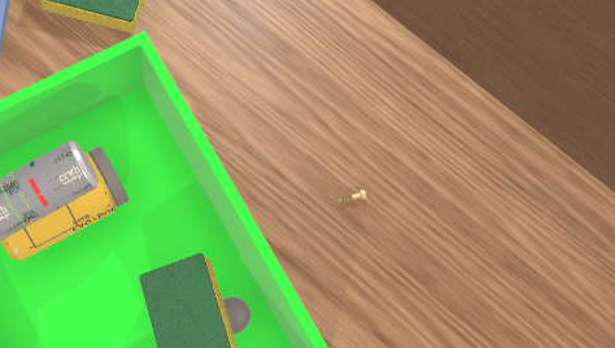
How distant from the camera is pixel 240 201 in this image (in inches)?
30.46

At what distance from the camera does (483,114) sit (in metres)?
0.975

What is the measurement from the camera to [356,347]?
87.7cm

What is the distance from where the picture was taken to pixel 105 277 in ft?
2.778

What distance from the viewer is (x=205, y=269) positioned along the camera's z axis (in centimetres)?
79.8

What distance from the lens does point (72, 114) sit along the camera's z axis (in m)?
0.867

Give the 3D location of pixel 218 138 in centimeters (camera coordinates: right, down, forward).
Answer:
(-10.4, -4.2, 91.1)

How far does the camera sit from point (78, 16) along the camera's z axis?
90.9cm

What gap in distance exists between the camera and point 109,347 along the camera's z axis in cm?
82.9

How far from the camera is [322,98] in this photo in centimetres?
94.6

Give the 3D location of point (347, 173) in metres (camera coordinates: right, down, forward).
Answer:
(0.046, -0.001, 0.927)
